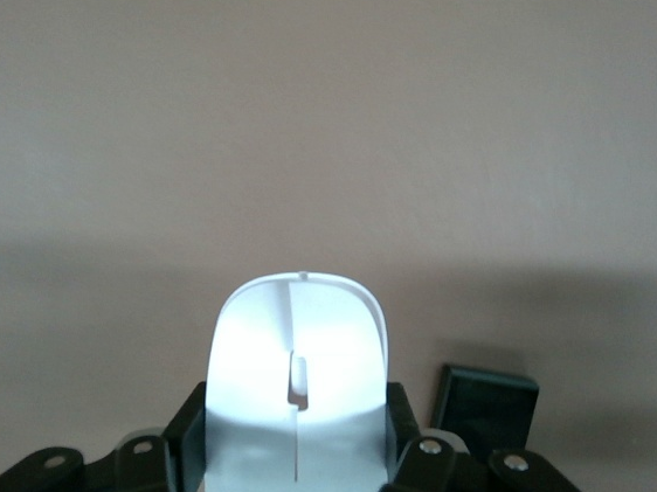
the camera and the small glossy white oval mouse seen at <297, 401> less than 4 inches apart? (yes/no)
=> no
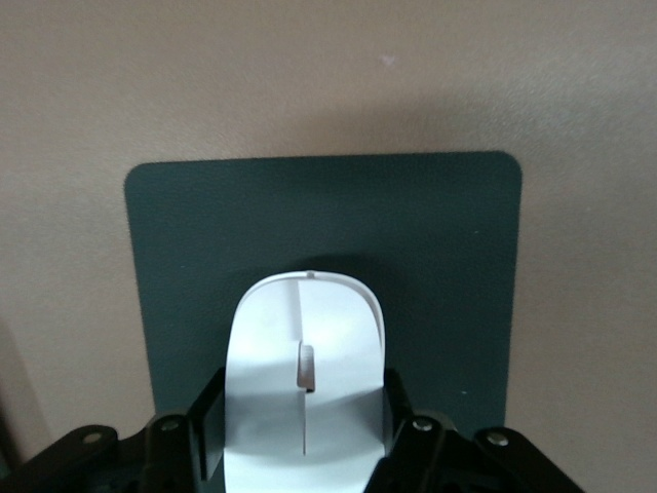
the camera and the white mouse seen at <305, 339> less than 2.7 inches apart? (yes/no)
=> no
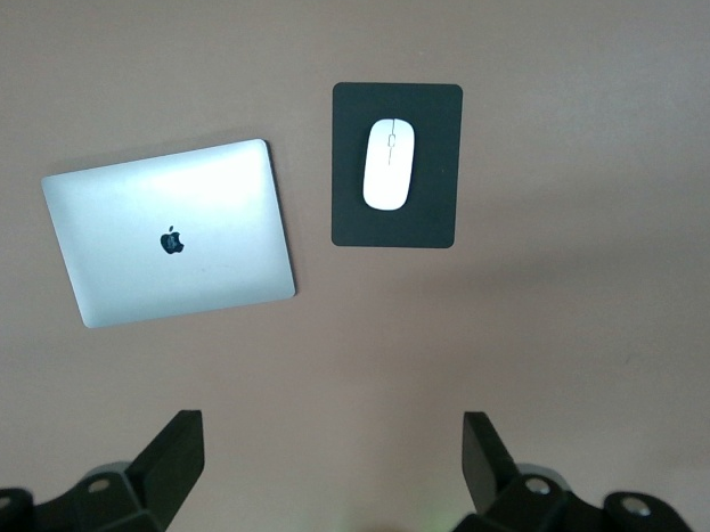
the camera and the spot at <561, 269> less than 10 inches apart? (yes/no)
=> no
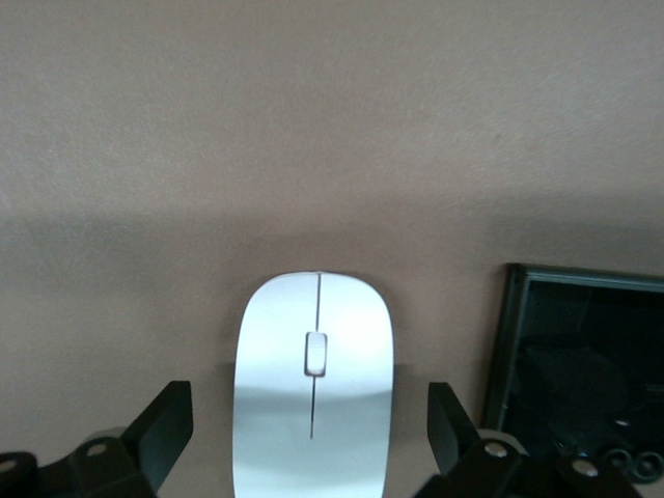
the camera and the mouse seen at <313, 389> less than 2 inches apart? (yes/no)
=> no
